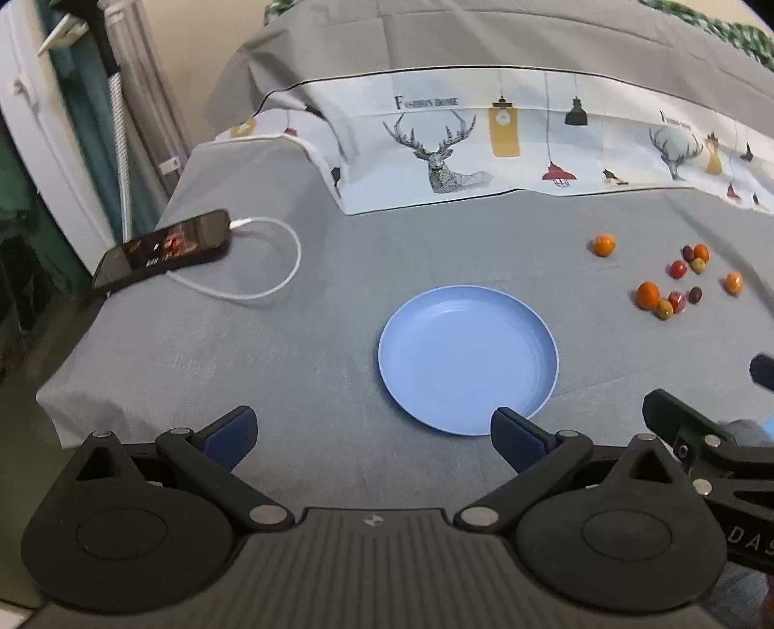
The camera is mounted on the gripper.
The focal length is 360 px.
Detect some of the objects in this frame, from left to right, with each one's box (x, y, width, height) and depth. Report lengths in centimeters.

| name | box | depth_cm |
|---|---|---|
| black smartphone | [92, 209, 138, 85] | 32.0 |
| white charging cable | [166, 217, 136, 85] | 33.8 |
| blue plate | [378, 285, 180, 150] | 39.8 |
| orange cherry tomato | [593, 233, 23, 24] | 47.1 |
| orange cherry tomato | [636, 282, 24, 28] | 39.6 |
| red cherry tomato | [670, 260, 17, 19] | 42.3 |

